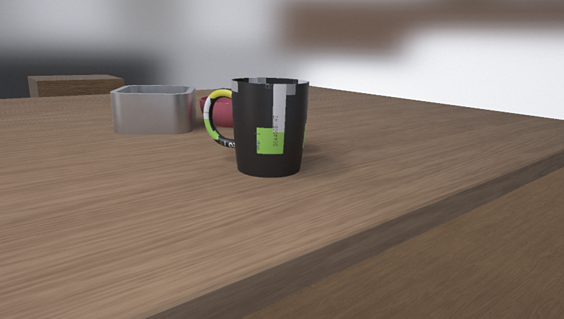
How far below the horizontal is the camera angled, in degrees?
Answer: 16°.
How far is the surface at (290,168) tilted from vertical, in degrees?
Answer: 7°.
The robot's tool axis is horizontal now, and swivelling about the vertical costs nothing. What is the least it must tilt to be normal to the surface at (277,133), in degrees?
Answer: 4°.
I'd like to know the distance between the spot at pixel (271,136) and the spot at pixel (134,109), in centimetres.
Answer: 26.6 centimetres.
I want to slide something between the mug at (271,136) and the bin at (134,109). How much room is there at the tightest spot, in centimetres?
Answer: 13.6 centimetres.
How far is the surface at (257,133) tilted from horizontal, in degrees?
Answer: 87°.
